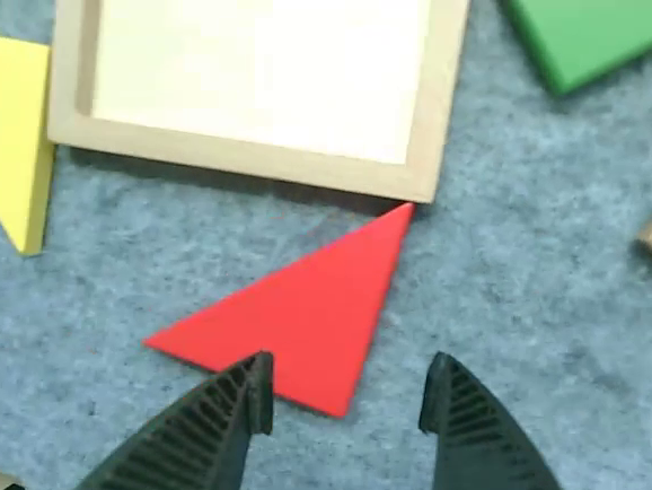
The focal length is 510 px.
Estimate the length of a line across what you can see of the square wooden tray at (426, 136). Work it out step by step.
True span ≈ 12.4 cm
Edge pixels: (52, 45), (451, 102)
Span in the image = √((451 - 52)² + (102 - 45)²) = 403 px
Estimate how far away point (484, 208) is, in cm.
15.0
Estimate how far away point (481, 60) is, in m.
0.146
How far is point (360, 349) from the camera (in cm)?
15.3
